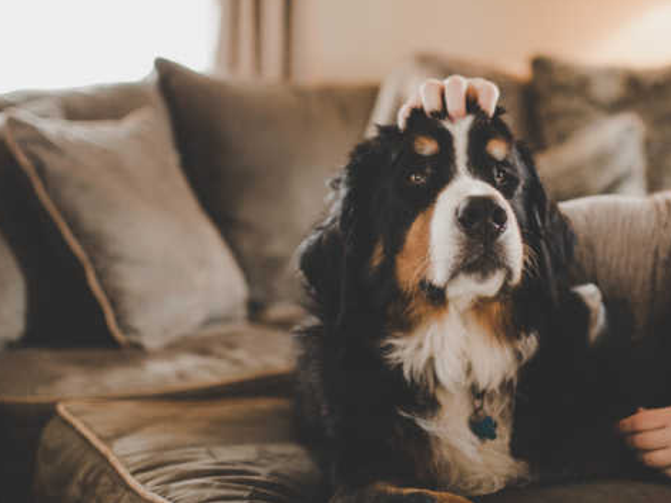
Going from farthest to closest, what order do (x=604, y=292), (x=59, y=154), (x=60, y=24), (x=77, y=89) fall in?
(x=60, y=24) → (x=77, y=89) → (x=59, y=154) → (x=604, y=292)

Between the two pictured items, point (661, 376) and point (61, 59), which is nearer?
point (661, 376)

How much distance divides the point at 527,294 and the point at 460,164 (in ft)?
0.74

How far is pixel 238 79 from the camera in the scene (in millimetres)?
2819

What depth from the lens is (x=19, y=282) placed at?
2257 millimetres

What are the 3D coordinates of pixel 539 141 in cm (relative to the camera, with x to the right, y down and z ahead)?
(62, -33, 285)

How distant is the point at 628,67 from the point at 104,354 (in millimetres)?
1796

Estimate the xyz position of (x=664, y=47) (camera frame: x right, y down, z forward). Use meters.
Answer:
(1.42, -0.88, 4.01)

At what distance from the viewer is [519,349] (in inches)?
56.0

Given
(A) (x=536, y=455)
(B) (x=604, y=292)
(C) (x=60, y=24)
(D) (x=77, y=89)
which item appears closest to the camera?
(A) (x=536, y=455)

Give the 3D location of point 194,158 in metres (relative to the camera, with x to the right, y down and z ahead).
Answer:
(-0.38, -0.25, 2.68)

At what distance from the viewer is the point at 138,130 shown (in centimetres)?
249

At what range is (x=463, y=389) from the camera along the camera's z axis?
4.61ft

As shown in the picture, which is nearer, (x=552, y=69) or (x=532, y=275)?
(x=532, y=275)

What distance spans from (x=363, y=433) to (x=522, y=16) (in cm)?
279

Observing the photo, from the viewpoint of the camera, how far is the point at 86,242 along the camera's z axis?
222cm

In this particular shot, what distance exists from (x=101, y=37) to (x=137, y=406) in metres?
1.98

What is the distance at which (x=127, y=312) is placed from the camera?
2.22 m

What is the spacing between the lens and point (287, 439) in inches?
65.6

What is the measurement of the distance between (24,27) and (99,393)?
187 cm

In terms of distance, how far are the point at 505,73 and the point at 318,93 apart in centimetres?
58

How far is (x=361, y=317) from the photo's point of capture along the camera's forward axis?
1433mm
